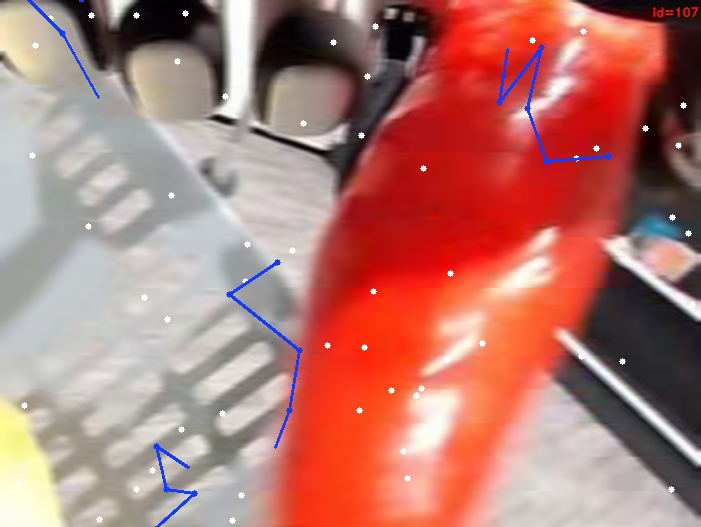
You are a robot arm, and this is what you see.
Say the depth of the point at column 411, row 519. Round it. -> 0.08 meters
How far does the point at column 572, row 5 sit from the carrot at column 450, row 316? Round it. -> 0.05 meters
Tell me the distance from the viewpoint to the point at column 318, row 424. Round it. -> 0.08 meters
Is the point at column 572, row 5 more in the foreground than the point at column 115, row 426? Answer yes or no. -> Yes
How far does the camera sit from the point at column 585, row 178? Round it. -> 0.09 meters
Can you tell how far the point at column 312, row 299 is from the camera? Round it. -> 0.09 meters
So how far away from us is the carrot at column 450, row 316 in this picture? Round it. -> 0.08 meters
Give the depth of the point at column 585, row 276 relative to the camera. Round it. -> 0.09 meters
